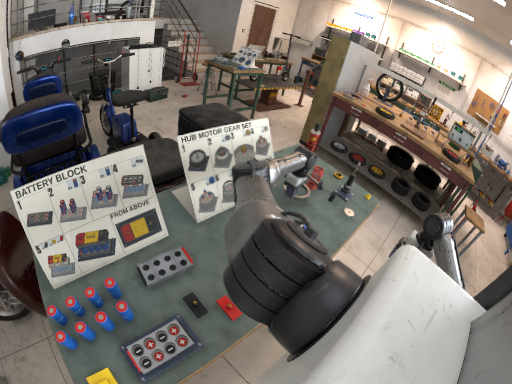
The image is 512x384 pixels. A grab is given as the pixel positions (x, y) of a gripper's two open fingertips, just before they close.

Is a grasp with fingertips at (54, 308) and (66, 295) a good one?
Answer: No

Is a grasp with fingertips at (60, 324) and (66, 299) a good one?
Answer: No

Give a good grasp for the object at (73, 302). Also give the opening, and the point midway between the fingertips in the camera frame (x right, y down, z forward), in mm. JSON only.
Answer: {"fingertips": [[69, 313], [81, 299]], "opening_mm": 53, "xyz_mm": [-464, 294, 438]}

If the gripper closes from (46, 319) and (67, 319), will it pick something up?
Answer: Yes

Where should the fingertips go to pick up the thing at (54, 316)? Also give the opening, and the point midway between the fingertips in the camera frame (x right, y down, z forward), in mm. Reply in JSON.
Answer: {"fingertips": [[52, 322], [62, 307]], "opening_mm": 53, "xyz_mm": [-507, 315, 399]}

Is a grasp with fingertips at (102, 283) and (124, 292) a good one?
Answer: Yes

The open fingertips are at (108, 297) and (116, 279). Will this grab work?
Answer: Yes

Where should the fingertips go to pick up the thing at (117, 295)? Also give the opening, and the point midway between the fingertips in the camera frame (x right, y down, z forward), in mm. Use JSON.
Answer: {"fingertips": [[105, 292], [121, 283]], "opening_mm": 53, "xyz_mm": [-376, 253, 514]}

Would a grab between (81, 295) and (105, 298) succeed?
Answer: Yes

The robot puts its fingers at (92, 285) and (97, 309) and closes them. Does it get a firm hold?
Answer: Yes

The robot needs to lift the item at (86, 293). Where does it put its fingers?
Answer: [[86, 303], [100, 291]]

